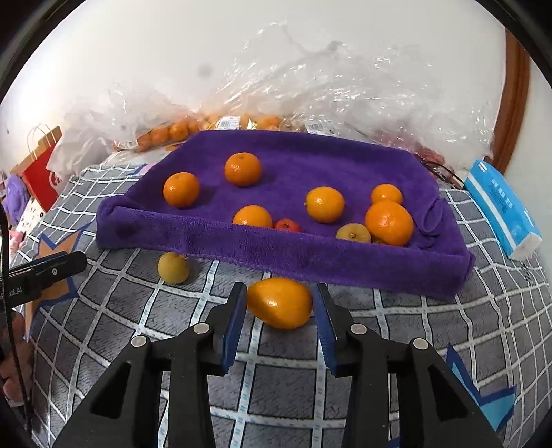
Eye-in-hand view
Checking: how far is the spot at pixel 220,373 from my camera right now? Roughly is fine. The depth is 0.06m.
What's the range from the camera to the crinkled plastic bags near 345,93? Roughly is fine. Close to 0.26m.
The spot at pixel 131,131 nearer to the lens than the spot at pixel 309,204? True or false? false
From where this photo was taken, how far away is the spot at pixel 121,107? Roughly is fine. Roughly 0.24m from the viewpoint.
Is distance camera to the spot at pixel 104,232 smaller than 0.1m? True or false? false
What distance separates the crinkled plastic bags near 345,93 from the spot at pixel 121,107? Roughly is fine. My estimate is 0.37m.
Depth reading at the spot at pixel 392,115? Roughly is fine. About 0.24m from the camera.
